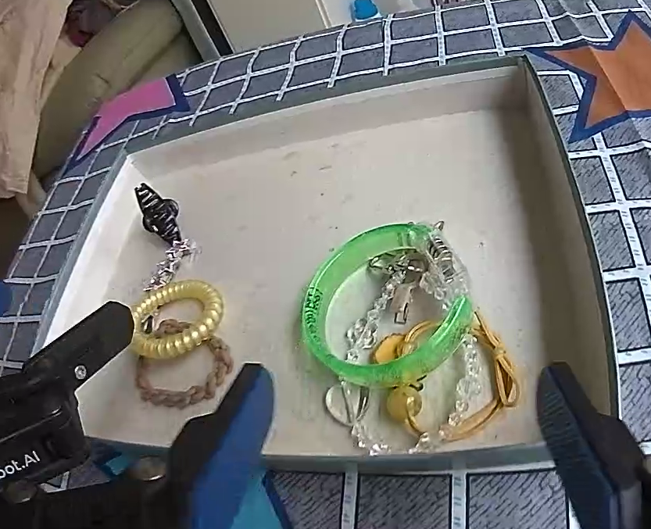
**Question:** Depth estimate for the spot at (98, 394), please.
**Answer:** About 26 cm.

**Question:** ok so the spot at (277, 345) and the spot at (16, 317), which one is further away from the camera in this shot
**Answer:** The spot at (16, 317) is the more distant one.

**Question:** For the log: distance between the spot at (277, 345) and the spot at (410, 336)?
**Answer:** Best guess: 7 cm.

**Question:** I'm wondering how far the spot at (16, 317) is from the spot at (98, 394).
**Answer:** Looks like 16 cm.

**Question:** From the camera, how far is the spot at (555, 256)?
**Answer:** I'd say 20 cm.

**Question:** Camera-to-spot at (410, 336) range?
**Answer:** Close to 20 cm.

